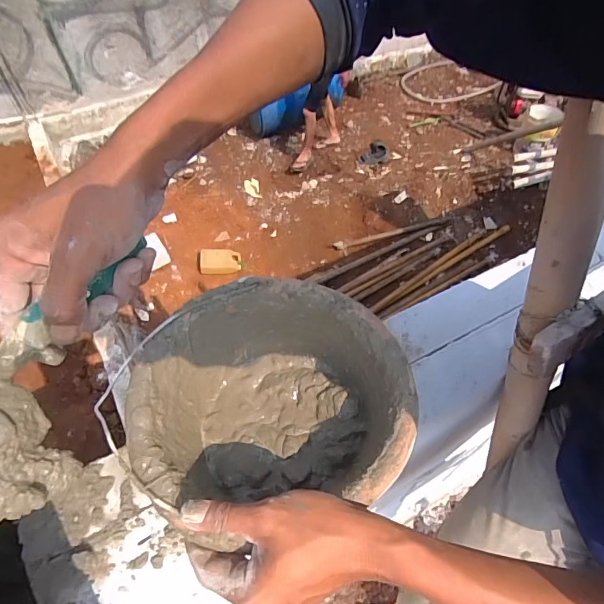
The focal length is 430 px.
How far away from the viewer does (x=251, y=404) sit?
1.586ft

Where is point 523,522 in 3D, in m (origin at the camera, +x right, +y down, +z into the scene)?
(0.282, 0.279, 0.543)

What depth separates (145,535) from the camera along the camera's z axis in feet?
1.508

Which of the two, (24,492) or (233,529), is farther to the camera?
(233,529)

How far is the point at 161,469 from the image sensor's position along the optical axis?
34.9 cm

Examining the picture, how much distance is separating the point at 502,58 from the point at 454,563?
34.6cm

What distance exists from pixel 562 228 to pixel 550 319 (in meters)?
0.108

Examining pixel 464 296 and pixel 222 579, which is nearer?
pixel 222 579

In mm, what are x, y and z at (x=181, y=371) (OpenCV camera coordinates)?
(-123, 71, 438)

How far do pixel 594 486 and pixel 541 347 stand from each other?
0.198m

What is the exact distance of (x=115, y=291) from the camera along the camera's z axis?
288 millimetres

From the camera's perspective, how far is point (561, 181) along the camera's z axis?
1.243ft

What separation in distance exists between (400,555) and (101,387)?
2182 mm

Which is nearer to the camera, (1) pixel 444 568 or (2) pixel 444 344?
(1) pixel 444 568

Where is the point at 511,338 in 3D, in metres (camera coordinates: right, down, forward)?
(0.291, 0.051, 0.596)

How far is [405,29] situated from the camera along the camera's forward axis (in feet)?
1.049

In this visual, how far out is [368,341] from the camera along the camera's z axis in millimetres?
424

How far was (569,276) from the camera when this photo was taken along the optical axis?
1.416 feet

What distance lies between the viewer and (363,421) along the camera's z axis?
17.23 inches

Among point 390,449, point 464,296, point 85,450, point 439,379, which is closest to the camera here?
point 390,449

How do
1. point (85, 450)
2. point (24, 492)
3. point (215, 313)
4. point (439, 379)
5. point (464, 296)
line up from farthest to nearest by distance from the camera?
point (85, 450) > point (464, 296) > point (439, 379) > point (215, 313) > point (24, 492)

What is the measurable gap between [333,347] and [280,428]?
0.105m

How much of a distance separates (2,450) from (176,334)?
180 mm
